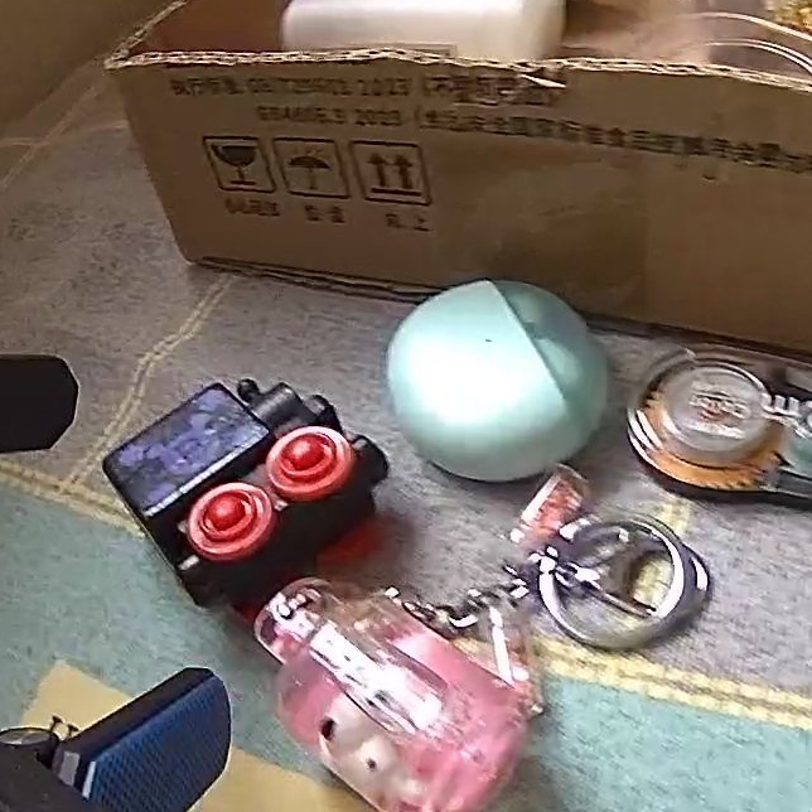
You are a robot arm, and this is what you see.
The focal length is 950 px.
1. Compare the depth of the pink keychain and the mint-green case. Which is farther?
The mint-green case.
2. Quick check: how far is the correction-tape dispenser at (801, 429) from the mint-green case at (498, 397)? No need to be exact. Say it as you would aloud.
Seven centimetres.
3. Looking at the mint-green case, how wide is it? No need to be exact. Say it as you would aloud.
Five centimetres.
4. depth of the cardboard box
No need to be exact. Say it as you would aloud.
Twenty-one centimetres.
